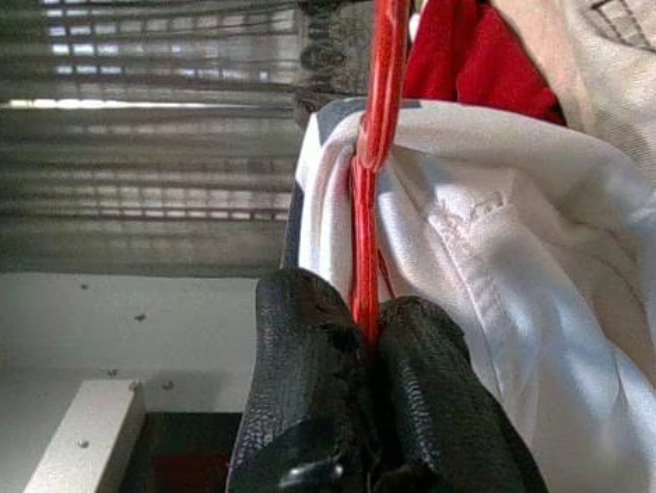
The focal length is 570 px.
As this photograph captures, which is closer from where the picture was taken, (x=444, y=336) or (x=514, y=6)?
(x=444, y=336)

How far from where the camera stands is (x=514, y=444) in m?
0.064

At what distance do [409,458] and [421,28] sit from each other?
370 millimetres

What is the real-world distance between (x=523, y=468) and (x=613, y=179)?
0.437ft

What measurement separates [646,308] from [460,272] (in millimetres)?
69

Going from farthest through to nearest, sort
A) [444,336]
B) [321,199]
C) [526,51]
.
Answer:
[526,51], [321,199], [444,336]

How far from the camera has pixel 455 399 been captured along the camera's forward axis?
6.6 centimetres

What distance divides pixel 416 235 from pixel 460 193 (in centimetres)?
2.3

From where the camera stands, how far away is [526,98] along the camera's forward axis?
1.033ft

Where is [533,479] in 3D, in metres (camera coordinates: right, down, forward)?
(0.023, 0.026, 0.061)

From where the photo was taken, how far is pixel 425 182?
146mm

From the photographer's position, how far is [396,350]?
0.078 metres

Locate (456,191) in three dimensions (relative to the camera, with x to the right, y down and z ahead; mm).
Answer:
(34, -14, 147)

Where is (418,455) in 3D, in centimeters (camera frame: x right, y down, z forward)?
(1.0, 2.3, 6.1)

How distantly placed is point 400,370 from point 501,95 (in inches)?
11.33

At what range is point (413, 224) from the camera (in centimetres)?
13.4

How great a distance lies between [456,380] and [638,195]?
0.424 ft

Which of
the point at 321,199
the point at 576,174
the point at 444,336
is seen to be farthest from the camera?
the point at 576,174

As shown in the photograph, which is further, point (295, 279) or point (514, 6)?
point (514, 6)

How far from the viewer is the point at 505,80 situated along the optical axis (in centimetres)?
33.1

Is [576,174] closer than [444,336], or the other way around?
[444,336]

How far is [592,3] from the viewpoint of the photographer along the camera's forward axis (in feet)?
0.624

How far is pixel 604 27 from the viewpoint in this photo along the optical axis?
187 mm
